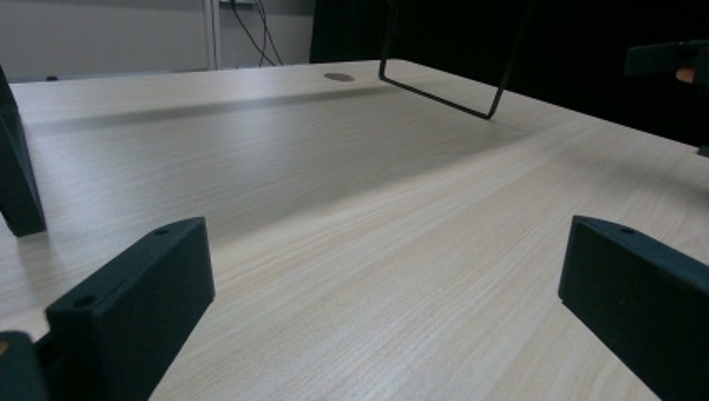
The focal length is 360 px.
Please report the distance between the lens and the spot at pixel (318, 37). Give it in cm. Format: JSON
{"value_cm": 150.9}
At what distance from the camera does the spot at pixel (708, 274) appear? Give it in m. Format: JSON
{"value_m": 0.066}
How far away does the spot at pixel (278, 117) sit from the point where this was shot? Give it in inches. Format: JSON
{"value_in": 18.4}
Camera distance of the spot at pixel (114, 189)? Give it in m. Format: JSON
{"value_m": 0.284}
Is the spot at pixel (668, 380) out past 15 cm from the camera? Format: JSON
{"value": false}
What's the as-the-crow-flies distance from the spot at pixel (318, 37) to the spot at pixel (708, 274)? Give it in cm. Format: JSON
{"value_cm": 161.4}
